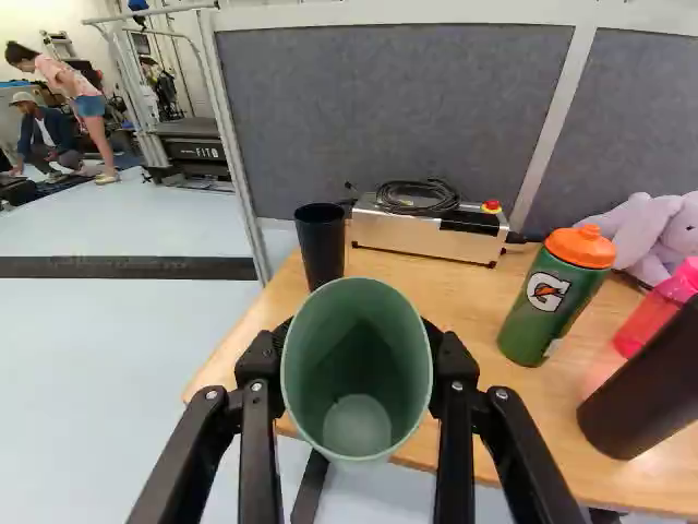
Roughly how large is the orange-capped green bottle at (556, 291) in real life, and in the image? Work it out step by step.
True span ~ 21.6 cm
Opposite edges: (517, 362), (594, 224)
Span in pixels = sqrt((594 - 517)**2 + (362 - 224)**2) = 158 px
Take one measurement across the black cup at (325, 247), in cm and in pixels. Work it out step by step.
True span ~ 7.2 cm
Opposite edges: (301, 247), (344, 247)
Span in pixels = 344 - 301 = 43 px
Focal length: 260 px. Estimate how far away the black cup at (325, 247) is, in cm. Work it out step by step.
Depth = focal length * true span / span in pixels = 260 * 7.2 / 43 = 43.5 cm
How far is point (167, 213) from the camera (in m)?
2.482
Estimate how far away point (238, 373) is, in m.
0.124
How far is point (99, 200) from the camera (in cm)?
276.3
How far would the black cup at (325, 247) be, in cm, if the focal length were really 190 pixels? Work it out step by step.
Depth = focal length * true span / span in pixels = 190 * 7.2 / 43 = 31.8 cm
